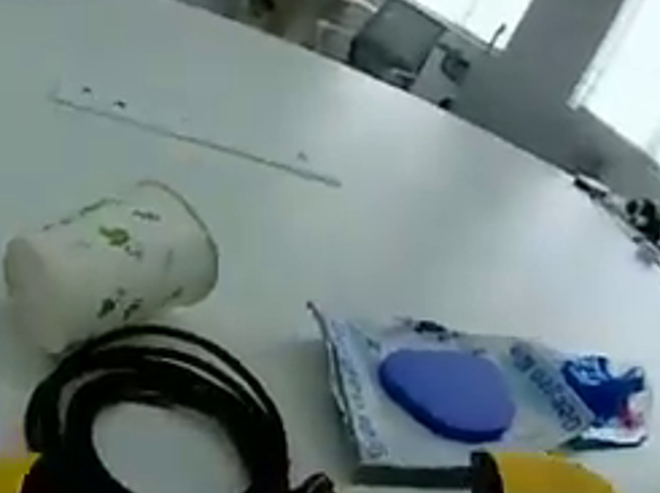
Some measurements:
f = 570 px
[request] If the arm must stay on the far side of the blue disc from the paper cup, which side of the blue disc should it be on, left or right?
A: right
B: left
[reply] A
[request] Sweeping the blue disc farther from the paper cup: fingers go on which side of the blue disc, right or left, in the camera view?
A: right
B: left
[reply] B
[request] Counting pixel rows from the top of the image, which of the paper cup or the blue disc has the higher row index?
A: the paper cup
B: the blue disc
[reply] B
